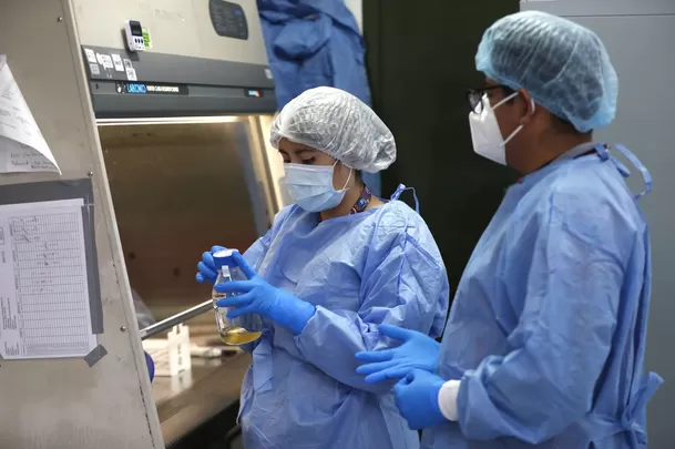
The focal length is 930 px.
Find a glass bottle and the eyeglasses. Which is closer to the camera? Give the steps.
Glass bottle: pixel (238, 324), depth ≈ 195.3 cm
Eyeglasses: pixel (481, 94), depth ≈ 151.4 cm
Comparison: 151.4 < 195.3
Closer to the camera: eyeglasses
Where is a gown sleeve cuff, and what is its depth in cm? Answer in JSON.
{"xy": [449, 399], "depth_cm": 145.8}
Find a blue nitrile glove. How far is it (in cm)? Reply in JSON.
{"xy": [264, 300], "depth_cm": 178.2}
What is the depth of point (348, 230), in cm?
189.0
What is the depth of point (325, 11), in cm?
258.2
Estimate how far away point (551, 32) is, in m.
1.417
